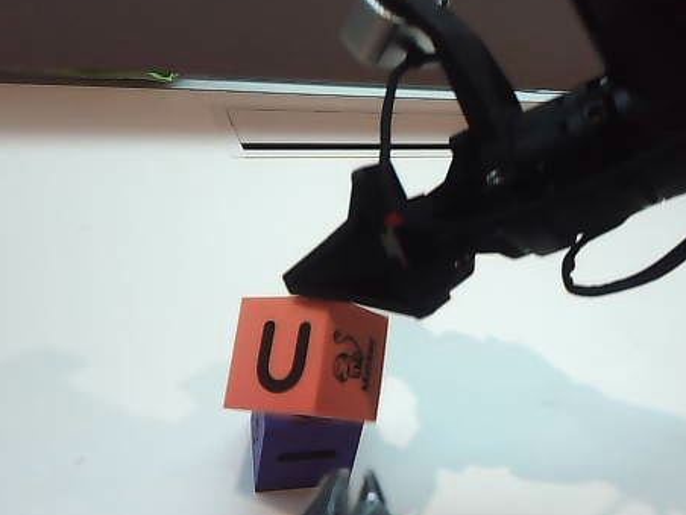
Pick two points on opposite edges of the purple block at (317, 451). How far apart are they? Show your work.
Real span ≈ 5.4 cm
Edges: (252, 451), (355, 451)
Apparent span = 355 - 252 = 103 px
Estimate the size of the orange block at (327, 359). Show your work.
Real span ≈ 7.3 cm
Edges: (233, 349), (381, 365)
Apparent span = √((381 - 233)² + (365 - 349)²) = 149 px
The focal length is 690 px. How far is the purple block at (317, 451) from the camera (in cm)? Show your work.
Depth = focal length · real span / apparent span = 690 · 5.4 / 103 = 36.2 cm
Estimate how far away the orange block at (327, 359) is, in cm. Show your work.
Depth = focal length · real span / apparent span = 690 · 7.3 / 149 = 33.8 cm
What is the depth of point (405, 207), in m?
0.270
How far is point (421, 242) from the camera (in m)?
0.269
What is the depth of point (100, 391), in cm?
40.0
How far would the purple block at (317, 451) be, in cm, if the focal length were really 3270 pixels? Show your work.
Depth = focal length · real span / apparent span = 3270 · 5.4 / 103 = 171.4 cm
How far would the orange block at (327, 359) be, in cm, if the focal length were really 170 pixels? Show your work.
Depth = focal length · real span / apparent span = 170 · 7.3 / 149 = 8.3 cm
